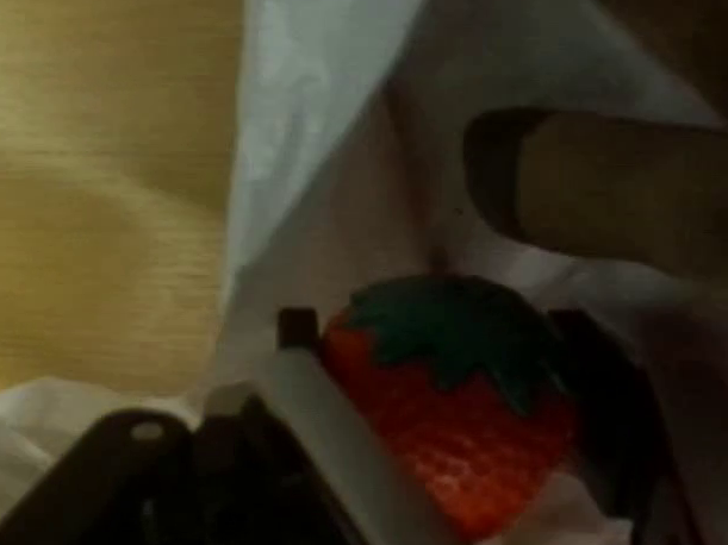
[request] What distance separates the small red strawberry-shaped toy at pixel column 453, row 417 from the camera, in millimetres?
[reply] Roughly 139 millimetres.
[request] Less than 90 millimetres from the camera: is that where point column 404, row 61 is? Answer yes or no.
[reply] no
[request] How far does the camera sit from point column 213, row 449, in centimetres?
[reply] I'd estimate 11.9 centimetres.
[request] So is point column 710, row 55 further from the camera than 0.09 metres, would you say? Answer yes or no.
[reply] yes
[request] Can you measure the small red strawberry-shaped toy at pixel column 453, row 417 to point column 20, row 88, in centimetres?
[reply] Somewhere around 15.6 centimetres.
